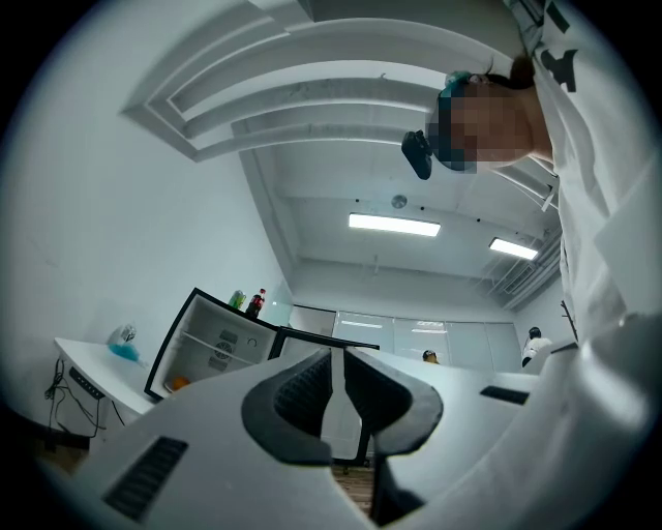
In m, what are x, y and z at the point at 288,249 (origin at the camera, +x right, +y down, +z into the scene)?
(-0.874, -0.346, 2.932)

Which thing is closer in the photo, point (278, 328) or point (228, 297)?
point (278, 328)

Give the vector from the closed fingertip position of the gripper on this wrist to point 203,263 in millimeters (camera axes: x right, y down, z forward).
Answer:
(-1038, -89, 915)

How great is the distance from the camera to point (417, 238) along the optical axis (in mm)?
2519

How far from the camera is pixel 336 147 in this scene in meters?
1.676

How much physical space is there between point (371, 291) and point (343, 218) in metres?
1.485

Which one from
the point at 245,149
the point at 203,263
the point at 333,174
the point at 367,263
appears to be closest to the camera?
the point at 245,149

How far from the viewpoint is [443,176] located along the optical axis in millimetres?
1640

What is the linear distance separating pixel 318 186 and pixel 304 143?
62.9 centimetres

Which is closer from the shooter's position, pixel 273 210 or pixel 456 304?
pixel 273 210

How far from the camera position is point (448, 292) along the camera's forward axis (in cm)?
281.9

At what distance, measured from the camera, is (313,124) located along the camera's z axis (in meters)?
0.633

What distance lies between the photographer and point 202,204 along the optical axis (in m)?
0.942

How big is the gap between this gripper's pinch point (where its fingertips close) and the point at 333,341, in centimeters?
52.3

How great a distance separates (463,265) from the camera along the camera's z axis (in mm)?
2695

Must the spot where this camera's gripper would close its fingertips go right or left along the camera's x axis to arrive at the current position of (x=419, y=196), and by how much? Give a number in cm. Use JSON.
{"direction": "right", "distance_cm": 122.2}

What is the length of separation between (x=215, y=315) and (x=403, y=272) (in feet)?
10.718

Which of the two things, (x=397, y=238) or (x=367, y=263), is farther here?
(x=367, y=263)

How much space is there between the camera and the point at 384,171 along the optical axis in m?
1.804

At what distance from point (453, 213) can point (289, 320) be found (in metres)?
3.391

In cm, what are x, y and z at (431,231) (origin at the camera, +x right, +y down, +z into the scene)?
(125.8, -46.7, 177.1)

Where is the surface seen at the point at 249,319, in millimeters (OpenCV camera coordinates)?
(-348, 215, 587)

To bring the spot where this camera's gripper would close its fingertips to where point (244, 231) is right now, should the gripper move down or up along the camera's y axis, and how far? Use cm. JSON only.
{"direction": "up", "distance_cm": 44.1}

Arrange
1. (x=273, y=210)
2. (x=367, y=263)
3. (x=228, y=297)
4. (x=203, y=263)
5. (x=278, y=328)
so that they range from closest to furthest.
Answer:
(x=278, y=328), (x=203, y=263), (x=228, y=297), (x=273, y=210), (x=367, y=263)

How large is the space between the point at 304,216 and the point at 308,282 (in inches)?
51.99

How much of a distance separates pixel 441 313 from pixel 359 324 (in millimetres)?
1634

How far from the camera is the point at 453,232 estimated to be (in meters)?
2.244
